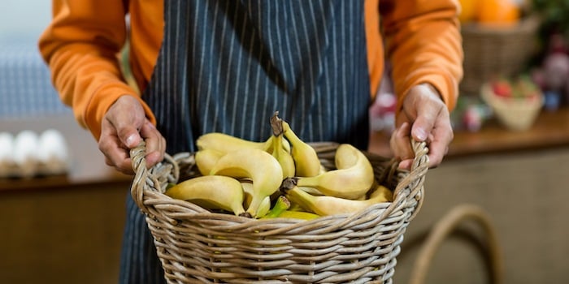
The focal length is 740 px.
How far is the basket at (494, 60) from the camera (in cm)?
229.9
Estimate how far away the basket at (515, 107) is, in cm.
219.9
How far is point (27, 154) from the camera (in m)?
1.871
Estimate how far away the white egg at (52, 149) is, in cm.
188.3
